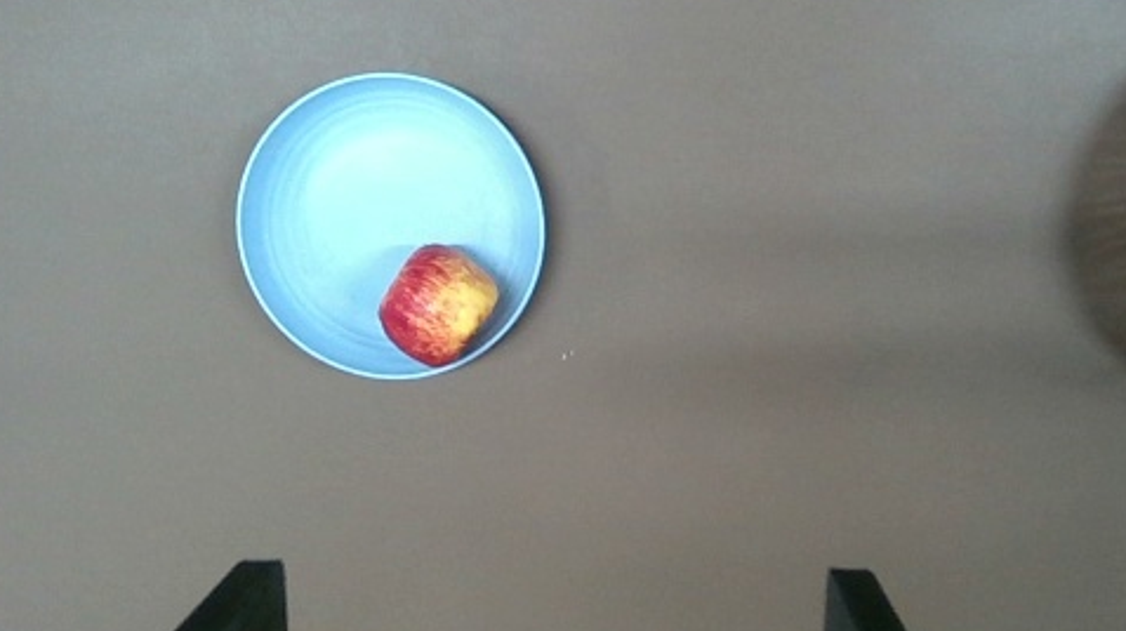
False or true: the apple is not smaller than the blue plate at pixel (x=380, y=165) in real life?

false

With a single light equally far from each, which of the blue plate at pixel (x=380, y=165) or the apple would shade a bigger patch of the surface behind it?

the blue plate

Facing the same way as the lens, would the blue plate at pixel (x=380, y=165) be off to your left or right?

left

